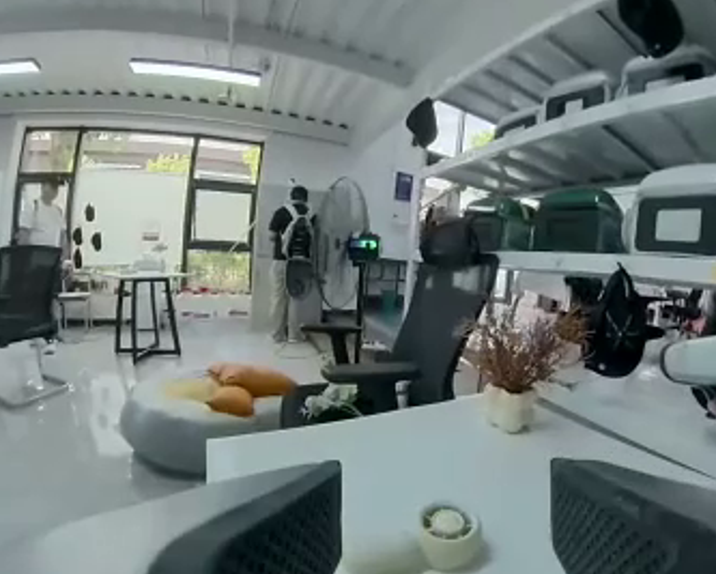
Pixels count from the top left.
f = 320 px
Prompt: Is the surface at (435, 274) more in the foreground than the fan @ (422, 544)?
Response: no

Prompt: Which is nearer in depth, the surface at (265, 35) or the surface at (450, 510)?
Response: the surface at (450, 510)

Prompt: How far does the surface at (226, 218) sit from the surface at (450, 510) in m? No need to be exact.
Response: roughly 4.6 m

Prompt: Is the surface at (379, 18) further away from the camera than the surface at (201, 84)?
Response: no

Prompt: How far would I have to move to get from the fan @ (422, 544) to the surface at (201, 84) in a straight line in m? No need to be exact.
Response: roughly 4.6 m

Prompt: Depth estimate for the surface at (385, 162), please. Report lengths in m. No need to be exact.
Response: roughly 4.7 m

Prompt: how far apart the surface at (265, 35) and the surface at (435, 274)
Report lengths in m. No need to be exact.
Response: roughly 2.7 m

